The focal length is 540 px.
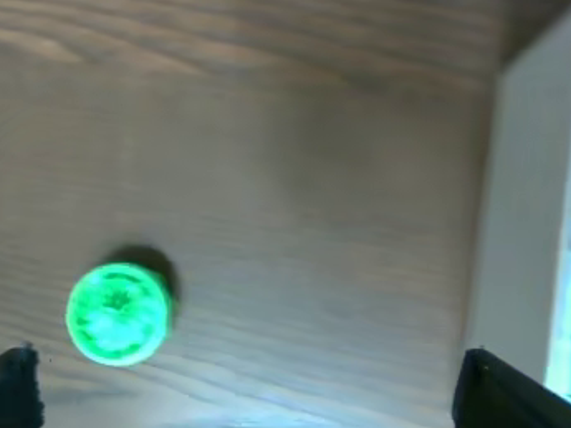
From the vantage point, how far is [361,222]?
0.973 ft

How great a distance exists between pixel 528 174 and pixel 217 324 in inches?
6.70

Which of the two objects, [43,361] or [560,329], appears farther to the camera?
[43,361]

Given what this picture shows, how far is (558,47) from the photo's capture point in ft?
0.74

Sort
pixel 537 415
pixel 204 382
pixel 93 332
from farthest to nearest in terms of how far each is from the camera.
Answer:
1. pixel 204 382
2. pixel 93 332
3. pixel 537 415

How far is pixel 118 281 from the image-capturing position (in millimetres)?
274

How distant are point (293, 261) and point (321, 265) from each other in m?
0.01

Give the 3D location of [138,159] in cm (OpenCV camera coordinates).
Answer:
(-8.5, -3.1, 30.3)

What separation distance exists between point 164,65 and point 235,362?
173mm

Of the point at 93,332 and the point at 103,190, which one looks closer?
the point at 93,332

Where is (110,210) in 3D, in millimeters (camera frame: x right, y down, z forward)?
(-101, -2, 301)

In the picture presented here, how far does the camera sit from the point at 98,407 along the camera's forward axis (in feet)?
0.96

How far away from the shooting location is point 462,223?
0.967ft

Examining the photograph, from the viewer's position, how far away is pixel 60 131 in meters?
0.31

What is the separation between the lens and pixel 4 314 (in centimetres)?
29.8

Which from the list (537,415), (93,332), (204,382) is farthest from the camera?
(204,382)

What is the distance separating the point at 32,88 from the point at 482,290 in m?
0.28

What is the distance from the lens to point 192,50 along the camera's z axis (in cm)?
30.7

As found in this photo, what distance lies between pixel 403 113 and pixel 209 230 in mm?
125

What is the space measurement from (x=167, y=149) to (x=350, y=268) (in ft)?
0.40

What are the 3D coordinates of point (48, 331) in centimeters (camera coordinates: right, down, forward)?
(-13.4, 6.7, 29.6)

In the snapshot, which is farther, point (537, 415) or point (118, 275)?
point (118, 275)

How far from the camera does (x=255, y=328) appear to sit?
293 millimetres
